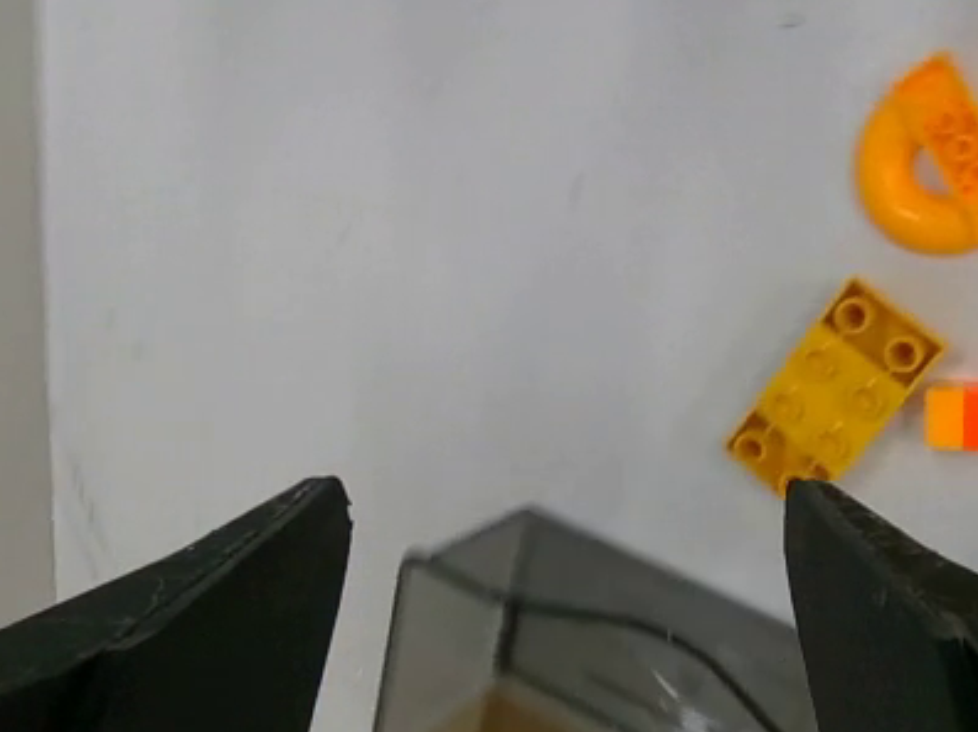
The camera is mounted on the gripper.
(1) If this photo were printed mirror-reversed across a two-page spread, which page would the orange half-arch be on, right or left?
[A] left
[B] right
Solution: [A]
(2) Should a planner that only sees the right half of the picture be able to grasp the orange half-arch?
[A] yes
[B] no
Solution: [A]
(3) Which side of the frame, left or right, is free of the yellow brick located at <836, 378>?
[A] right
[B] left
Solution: [B]
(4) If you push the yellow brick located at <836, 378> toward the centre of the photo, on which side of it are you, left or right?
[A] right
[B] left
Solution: [A]
